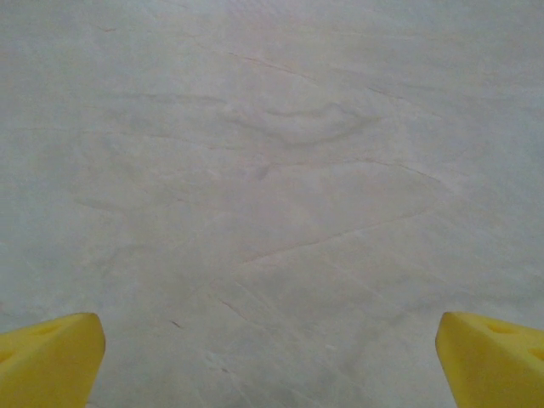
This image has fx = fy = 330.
From where this photo was taken, how far away is the spot at pixel (190, 325)?

14.0 cm from the camera.

Which is at a greater distance from the camera, the spot at pixel (36, 84) or the spot at pixel (262, 217)?

The spot at pixel (36, 84).

Say the depth of the spot at pixel (269, 291).

Depth: 14.9 cm.

How far does the spot at pixel (269, 291) sit from the spot at pixel (225, 192)?

~5.7 cm

The spot at pixel (225, 192) and the spot at pixel (230, 111): which of them is farther from the lens?

The spot at pixel (230, 111), I'd say.

camera to the spot at pixel (379, 124) distance pls

Depth: 20.7 cm.

How far apart are the spot at pixel (379, 124) and the spot at pixel (36, 84) in real space, point to point?

The distance is about 22.4 cm.

